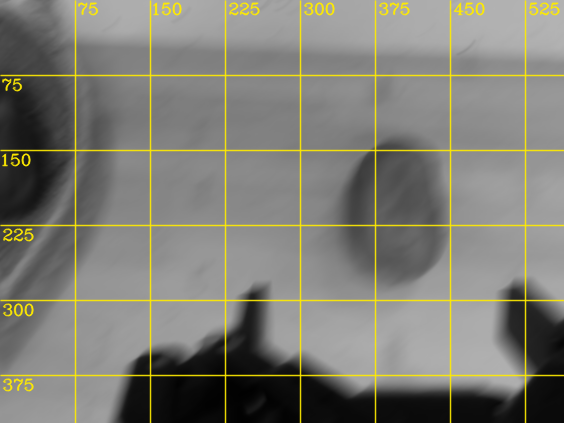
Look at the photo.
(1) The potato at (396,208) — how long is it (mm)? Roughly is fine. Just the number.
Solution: 94
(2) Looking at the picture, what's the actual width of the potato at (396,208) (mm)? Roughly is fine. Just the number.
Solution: 57
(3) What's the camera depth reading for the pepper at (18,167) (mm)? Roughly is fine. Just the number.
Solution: 389
